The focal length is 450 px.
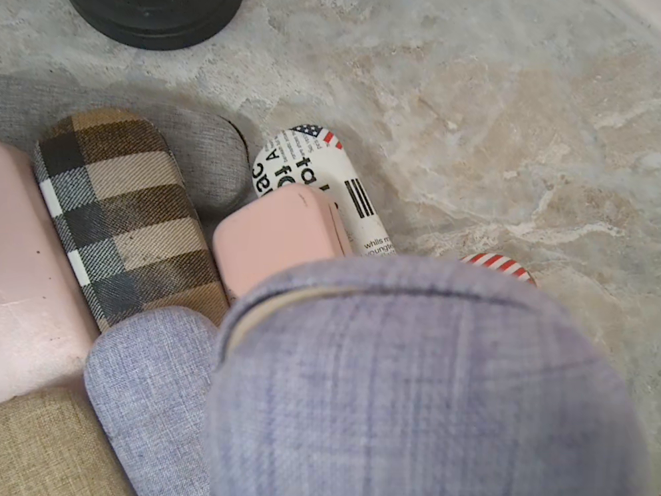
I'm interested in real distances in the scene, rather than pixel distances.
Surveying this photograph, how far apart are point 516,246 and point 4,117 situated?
1.034ft

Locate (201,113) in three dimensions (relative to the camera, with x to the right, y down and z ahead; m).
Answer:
(-0.074, -0.074, 0.307)

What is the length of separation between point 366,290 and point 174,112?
0.273 metres

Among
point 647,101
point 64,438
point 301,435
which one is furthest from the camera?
point 647,101

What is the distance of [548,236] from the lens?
0.310 meters

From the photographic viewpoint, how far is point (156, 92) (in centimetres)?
34.4

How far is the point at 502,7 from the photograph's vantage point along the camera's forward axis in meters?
0.370

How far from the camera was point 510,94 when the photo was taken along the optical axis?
0.346 metres

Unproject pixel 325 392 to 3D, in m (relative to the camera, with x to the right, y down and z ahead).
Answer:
(0.000, 0.018, 0.060)

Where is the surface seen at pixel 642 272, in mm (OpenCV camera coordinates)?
(236, 16, 302)

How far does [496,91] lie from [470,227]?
4.27 inches

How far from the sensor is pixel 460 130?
336 mm

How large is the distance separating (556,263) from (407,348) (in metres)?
0.290

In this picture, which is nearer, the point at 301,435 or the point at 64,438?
the point at 301,435

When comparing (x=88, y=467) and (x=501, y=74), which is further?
(x=501, y=74)

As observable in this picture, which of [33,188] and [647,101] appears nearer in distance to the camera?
[33,188]

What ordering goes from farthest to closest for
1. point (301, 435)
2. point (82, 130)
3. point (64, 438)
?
1. point (82, 130)
2. point (64, 438)
3. point (301, 435)

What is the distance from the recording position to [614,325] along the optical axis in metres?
0.290

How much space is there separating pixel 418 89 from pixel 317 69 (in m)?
0.075

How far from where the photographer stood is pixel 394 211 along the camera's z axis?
31.7cm

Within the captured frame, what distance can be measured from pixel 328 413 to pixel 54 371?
22.4cm

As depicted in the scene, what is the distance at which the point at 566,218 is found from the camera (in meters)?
0.315

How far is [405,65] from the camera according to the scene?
352 mm
